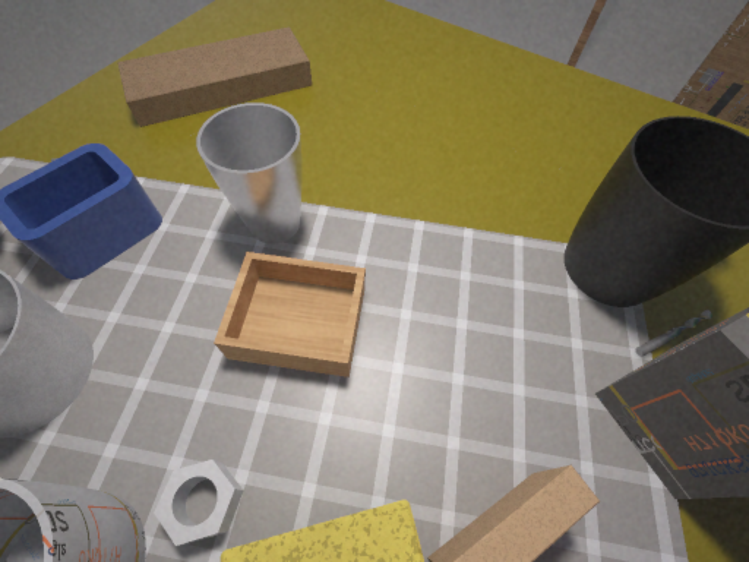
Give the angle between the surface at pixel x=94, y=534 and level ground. 89 deg
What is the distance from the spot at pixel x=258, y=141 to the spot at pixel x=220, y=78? 6.0 inches
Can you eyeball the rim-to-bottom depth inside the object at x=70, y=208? 1.7 inches
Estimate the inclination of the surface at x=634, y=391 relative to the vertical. 0 deg
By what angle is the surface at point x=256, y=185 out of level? 85 deg
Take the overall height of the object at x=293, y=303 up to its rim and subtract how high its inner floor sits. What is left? 1.0 inches
